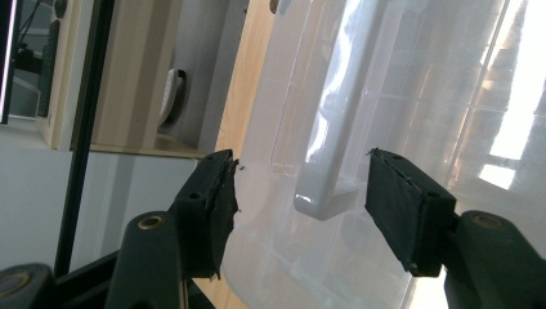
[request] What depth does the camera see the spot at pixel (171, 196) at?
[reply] roughly 151.3cm
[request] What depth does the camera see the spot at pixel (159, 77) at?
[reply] roughly 134.0cm
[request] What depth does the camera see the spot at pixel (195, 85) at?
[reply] roughly 181.0cm
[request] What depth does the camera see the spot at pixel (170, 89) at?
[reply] roughly 183.1cm
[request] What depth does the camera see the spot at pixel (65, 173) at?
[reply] roughly 116.9cm
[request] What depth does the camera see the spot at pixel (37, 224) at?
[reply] roughly 115.4cm
